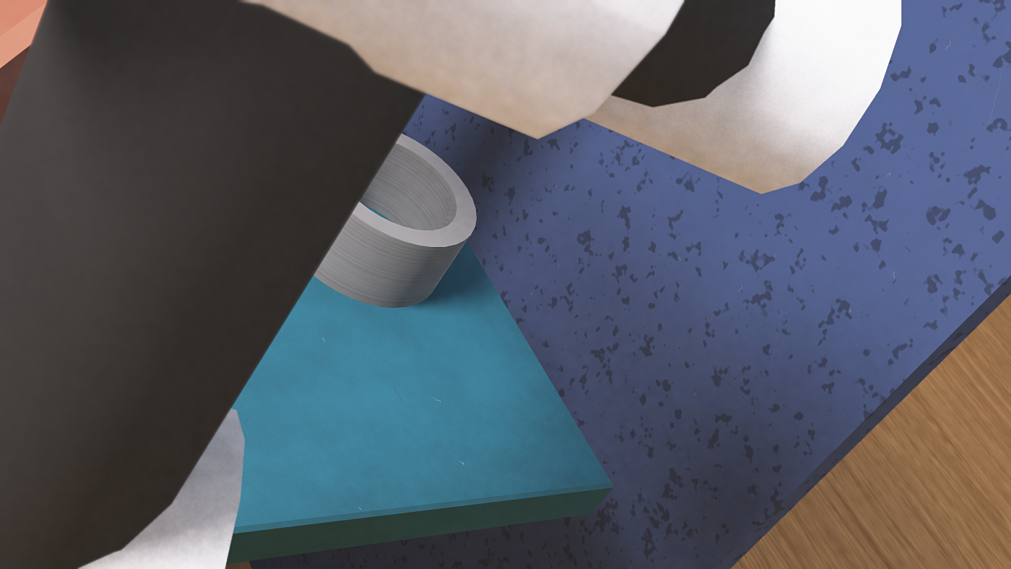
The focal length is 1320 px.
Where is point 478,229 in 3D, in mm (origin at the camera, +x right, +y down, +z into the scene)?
(-22, -45, 1067)

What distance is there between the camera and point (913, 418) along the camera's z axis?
7.387 ft

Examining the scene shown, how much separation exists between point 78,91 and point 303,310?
1.443ft

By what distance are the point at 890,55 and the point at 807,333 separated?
403 mm

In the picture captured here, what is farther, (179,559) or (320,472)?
(320,472)

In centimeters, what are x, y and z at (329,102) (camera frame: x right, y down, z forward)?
(-3.3, -3.4, 24.8)

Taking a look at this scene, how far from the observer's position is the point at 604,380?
957 mm

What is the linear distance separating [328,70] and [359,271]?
1.540ft

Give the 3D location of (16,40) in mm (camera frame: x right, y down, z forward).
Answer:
(-195, -97, 527)

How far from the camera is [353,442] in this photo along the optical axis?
0.641 m

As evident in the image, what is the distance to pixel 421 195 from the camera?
0.773 m

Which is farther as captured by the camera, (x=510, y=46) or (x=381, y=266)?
(x=381, y=266)

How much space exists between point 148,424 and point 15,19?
50.3 cm

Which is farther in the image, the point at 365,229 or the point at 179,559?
the point at 365,229

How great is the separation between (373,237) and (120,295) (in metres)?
0.420

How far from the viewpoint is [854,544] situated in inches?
74.56

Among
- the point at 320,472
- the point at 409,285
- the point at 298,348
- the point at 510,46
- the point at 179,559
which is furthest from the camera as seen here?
the point at 409,285

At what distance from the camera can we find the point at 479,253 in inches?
41.95

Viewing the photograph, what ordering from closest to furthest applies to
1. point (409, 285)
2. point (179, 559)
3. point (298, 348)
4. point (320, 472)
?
point (179, 559) → point (320, 472) → point (298, 348) → point (409, 285)

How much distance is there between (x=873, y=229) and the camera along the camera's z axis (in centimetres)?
79.0

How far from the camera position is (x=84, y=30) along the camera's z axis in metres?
0.250

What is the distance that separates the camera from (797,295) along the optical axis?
0.830m
